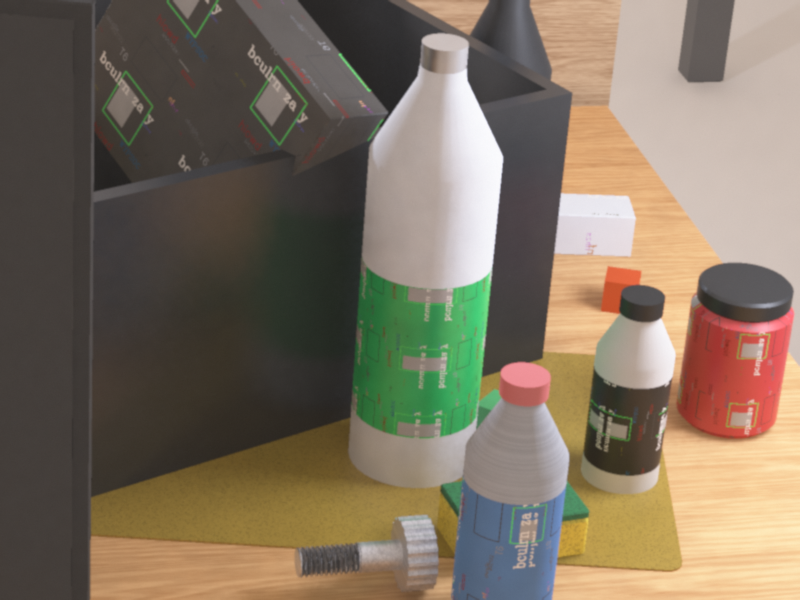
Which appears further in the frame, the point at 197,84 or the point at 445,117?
the point at 197,84

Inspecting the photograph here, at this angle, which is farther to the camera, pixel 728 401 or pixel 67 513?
pixel 728 401

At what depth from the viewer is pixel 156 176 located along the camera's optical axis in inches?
64.14

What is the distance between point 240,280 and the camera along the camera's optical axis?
1.556m

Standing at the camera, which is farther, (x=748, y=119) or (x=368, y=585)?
(x=748, y=119)

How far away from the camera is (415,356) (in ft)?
5.080

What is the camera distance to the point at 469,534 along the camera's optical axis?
55.87 inches

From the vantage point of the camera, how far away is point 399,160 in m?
1.495

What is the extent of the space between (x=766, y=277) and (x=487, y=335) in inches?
8.26

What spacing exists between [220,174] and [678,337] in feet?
1.548

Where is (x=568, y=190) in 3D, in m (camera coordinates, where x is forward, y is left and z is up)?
(2.048, -0.149, 0.097)

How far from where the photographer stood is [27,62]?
114.9 cm

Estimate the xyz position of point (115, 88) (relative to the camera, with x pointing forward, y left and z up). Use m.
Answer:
(1.645, 0.202, 0.150)

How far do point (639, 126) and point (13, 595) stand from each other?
8.318 ft

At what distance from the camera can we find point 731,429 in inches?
66.07

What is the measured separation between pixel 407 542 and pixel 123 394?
0.725 feet

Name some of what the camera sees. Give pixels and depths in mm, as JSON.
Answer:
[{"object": "jar", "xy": [735, 350], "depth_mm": 1648}]

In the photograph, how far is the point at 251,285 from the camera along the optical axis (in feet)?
5.130
